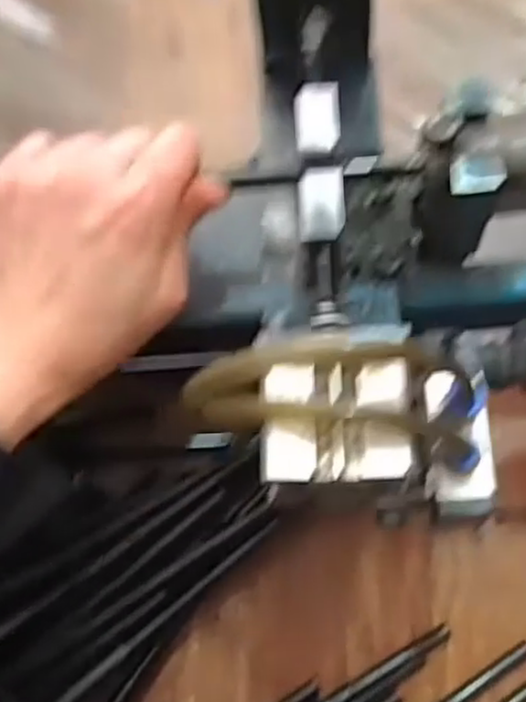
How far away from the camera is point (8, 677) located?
338 millimetres

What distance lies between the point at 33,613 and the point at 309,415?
7.35 inches

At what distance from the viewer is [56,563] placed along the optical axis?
1.159 ft

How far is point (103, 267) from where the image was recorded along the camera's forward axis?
0.291 metres

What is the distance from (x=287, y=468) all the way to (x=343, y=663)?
174mm

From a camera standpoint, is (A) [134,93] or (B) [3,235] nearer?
(B) [3,235]

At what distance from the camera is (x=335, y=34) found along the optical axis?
340mm

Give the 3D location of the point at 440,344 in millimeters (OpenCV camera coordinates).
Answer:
(74, -2, 297)

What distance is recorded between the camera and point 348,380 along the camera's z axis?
10.17 inches

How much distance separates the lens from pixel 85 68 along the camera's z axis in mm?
513

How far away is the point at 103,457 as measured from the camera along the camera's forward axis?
0.400 meters

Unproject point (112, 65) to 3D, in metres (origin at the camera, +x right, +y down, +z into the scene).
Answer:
(-0.097, -0.185, 0.514)

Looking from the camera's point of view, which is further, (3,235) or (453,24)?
(453,24)

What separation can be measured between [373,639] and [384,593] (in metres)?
0.024

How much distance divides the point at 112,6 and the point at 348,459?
40.9 cm

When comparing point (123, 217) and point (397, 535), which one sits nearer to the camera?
point (123, 217)

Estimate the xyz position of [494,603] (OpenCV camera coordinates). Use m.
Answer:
(0.124, 0.135, 0.370)

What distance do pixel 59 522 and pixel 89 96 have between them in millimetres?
286

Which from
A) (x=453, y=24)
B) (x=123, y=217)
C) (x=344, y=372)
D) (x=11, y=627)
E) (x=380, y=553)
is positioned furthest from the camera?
(x=453, y=24)

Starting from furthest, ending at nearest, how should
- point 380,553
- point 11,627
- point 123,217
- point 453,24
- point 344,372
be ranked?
point 453,24 > point 380,553 > point 11,627 > point 123,217 > point 344,372

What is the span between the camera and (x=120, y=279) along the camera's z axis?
11.65 inches

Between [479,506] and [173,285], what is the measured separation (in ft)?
0.510

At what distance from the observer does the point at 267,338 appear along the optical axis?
26.6 cm
